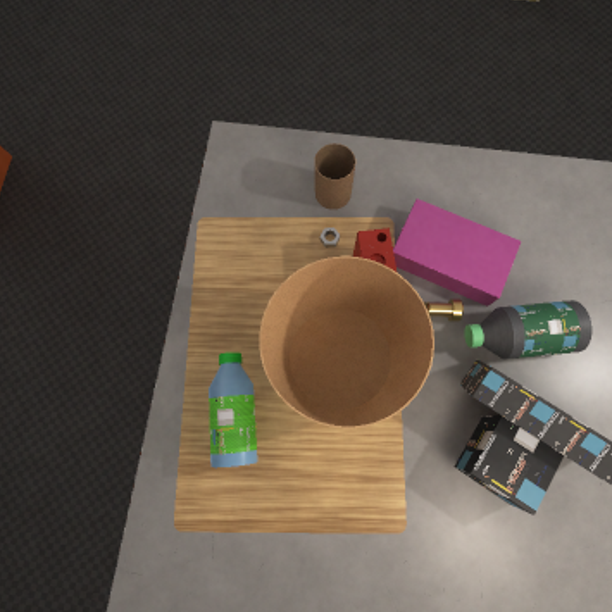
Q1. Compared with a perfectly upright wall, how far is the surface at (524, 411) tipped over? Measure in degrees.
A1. 73°

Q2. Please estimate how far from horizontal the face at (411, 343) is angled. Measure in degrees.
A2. 82°

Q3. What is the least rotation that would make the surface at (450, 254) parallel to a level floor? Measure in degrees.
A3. 0°

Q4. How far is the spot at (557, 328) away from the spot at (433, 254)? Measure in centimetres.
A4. 17.9 cm

